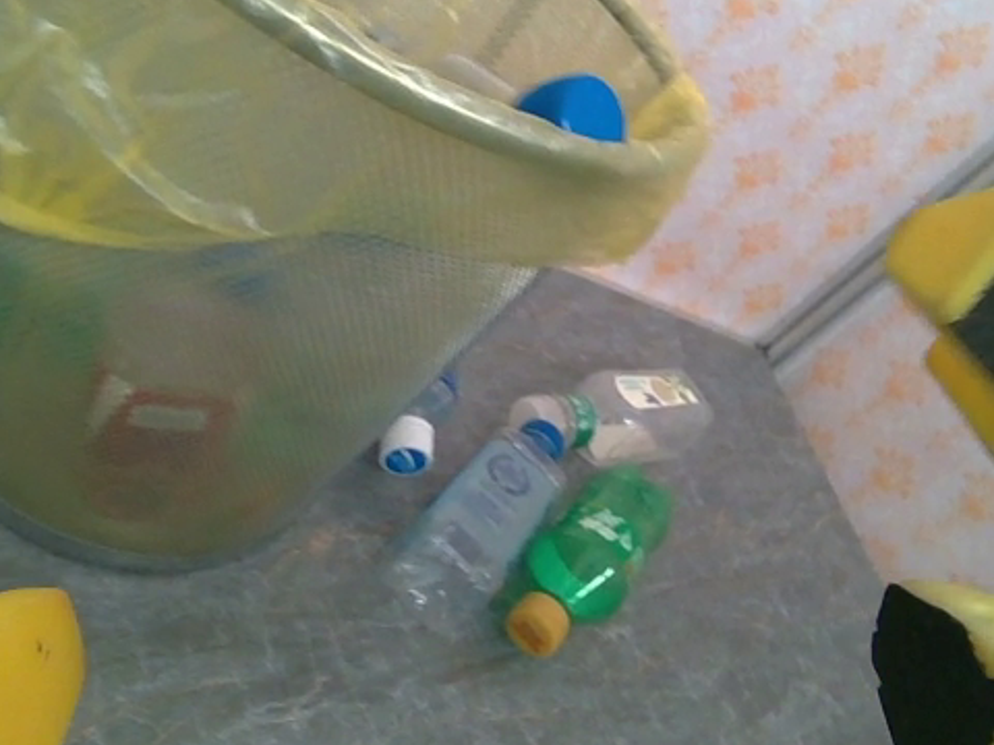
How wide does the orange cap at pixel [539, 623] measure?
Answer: 3.1 cm
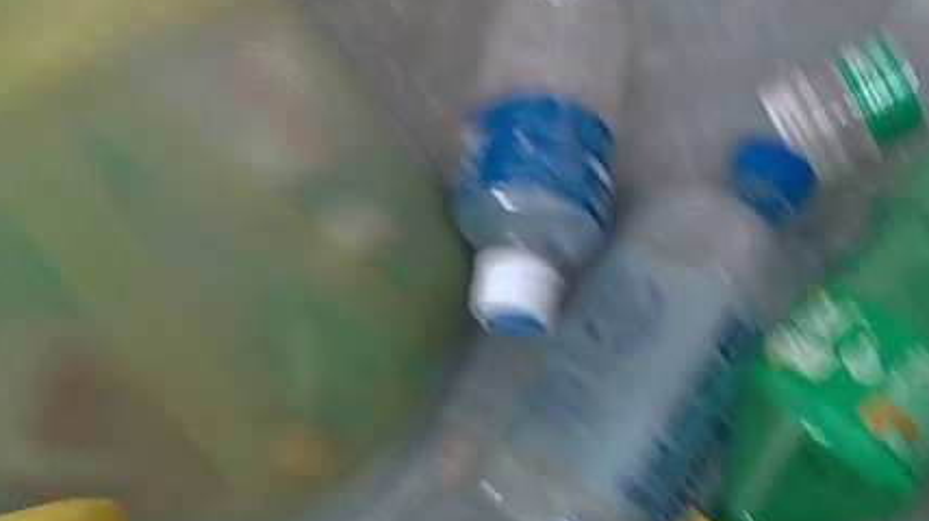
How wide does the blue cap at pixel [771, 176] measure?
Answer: 3.1 cm
